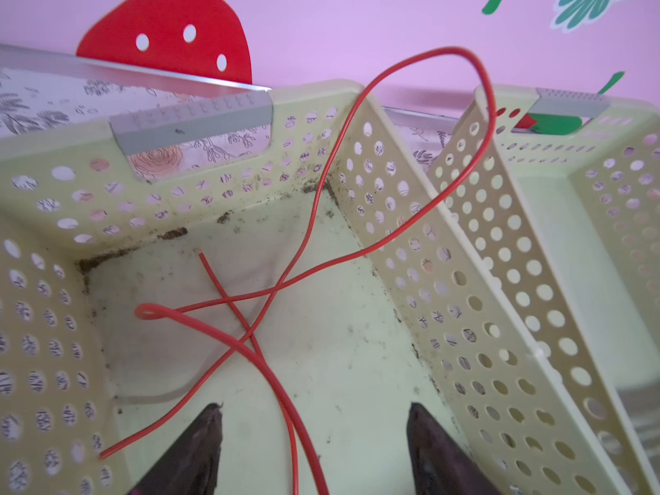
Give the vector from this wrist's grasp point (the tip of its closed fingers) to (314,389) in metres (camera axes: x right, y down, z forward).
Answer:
(-0.005, 0.033, 0.087)

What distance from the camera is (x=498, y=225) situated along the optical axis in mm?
197

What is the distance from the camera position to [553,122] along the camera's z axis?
0.839 ft

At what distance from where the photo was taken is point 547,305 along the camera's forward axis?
16.7 cm

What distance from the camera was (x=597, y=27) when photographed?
28.9 centimetres

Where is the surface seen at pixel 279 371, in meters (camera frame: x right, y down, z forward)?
(-0.034, 0.077, 0.177)

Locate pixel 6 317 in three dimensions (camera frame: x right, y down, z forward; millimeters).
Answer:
(-130, 26, 103)

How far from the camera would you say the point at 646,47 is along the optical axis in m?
0.31

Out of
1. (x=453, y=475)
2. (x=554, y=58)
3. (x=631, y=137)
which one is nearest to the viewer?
(x=453, y=475)

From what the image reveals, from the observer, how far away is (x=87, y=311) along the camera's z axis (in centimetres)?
15.7

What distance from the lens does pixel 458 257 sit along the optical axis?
15.5cm

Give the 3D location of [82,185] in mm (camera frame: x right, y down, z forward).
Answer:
(-123, -29, 132)

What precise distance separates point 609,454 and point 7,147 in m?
0.31

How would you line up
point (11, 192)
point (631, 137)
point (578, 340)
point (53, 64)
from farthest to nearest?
1. point (631, 137)
2. point (53, 64)
3. point (578, 340)
4. point (11, 192)

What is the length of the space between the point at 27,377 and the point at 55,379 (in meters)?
0.01

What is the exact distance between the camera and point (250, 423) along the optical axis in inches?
6.37

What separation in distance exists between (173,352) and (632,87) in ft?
1.78

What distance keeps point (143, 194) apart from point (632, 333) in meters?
0.42

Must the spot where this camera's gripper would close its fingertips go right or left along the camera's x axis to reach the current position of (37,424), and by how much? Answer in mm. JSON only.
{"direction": "left", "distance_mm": 106}

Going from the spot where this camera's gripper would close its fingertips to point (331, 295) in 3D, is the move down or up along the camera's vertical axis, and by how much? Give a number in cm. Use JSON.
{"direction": "up", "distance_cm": 2.1}

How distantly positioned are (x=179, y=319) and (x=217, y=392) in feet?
0.16

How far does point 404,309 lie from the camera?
0.21m

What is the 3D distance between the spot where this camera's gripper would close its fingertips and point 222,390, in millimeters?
98

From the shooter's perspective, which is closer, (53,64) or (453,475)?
(453,475)

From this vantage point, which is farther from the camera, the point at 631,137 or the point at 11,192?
the point at 631,137

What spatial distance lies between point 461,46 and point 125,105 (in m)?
0.29
